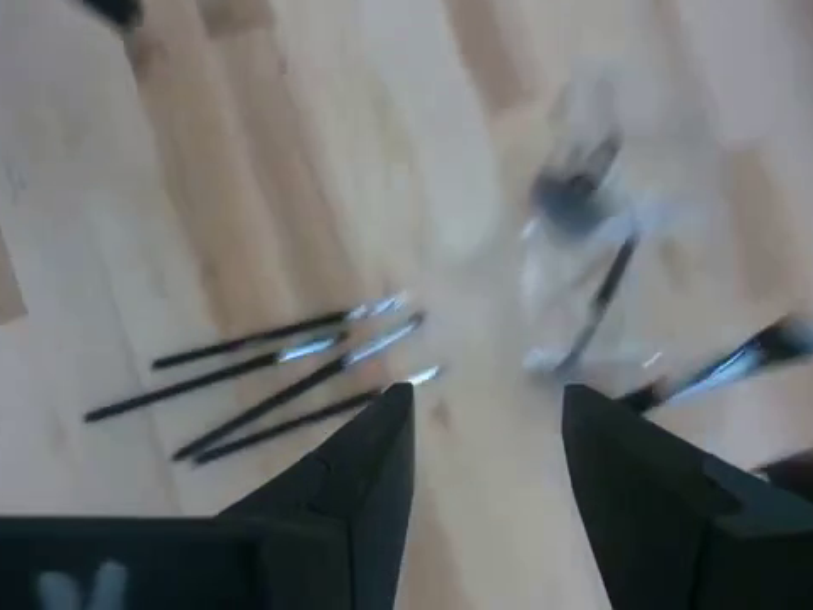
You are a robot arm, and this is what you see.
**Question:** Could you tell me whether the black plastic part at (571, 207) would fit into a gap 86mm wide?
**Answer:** yes

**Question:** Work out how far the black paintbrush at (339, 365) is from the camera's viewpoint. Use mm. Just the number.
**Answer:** 296

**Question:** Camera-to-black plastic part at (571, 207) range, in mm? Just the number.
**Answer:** 311

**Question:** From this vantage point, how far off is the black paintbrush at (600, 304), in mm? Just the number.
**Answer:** 310

